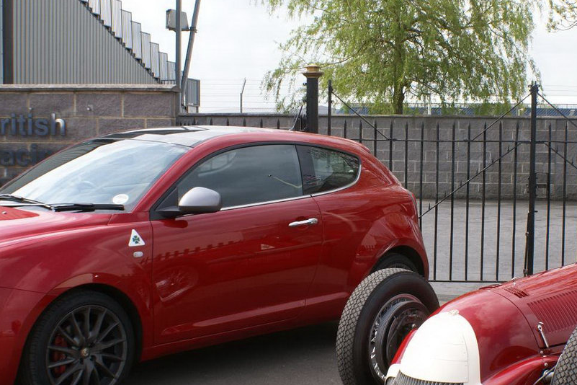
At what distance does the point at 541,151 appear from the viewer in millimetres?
19285

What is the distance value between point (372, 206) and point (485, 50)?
17358mm

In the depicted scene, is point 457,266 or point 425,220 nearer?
point 457,266

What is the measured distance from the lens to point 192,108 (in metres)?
22.1

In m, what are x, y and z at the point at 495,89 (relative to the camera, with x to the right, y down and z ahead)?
(5.16, -2.59, 23.46)

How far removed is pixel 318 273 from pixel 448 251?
604 cm

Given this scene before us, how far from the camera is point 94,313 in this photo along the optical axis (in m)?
5.48

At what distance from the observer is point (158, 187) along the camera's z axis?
5895 millimetres

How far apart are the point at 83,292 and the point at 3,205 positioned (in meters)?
1.08

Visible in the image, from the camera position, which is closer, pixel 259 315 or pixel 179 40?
pixel 259 315

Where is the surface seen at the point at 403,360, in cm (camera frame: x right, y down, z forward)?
(57, 83, 464)

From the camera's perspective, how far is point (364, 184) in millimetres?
7007

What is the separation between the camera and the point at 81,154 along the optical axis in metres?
6.71

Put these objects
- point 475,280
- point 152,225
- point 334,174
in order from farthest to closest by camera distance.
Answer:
point 475,280 → point 334,174 → point 152,225

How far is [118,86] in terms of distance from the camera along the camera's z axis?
32.0 ft

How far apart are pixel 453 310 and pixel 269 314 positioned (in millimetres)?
1855

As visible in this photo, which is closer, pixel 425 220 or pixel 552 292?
pixel 552 292

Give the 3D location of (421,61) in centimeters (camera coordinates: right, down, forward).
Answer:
(324, -320, 2312)

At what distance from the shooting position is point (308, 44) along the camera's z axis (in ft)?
78.2

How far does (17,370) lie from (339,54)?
61.9ft

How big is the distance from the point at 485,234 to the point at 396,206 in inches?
289

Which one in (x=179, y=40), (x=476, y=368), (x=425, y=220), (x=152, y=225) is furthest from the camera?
(x=179, y=40)

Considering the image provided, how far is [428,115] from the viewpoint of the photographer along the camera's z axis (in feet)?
63.5
